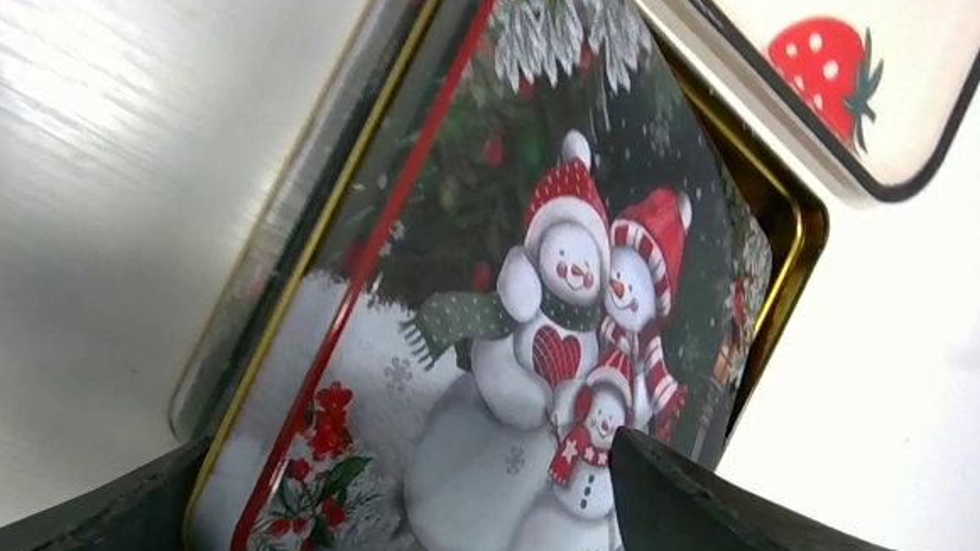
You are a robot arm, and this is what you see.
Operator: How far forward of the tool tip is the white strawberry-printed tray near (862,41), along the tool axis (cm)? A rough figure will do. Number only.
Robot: 23
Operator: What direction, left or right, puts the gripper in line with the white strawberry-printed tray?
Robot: right
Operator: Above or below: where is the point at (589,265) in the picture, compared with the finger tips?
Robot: above
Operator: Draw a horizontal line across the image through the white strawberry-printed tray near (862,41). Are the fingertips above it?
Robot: no
